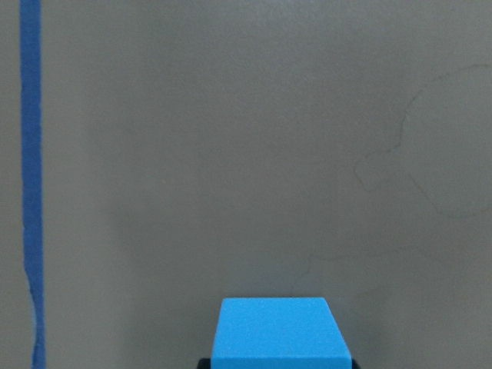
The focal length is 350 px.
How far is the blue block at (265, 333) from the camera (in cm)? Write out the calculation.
Real size ≈ 4.7 cm
Opposite edges: (216, 333), (340, 333)
Apparent size = 340 − 216 = 124 px
Depth = focal length × real size / apparent size = 350 × 4.7 / 124 = 13.3 cm
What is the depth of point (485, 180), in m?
0.17
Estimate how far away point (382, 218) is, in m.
0.17
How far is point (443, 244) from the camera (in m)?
0.17
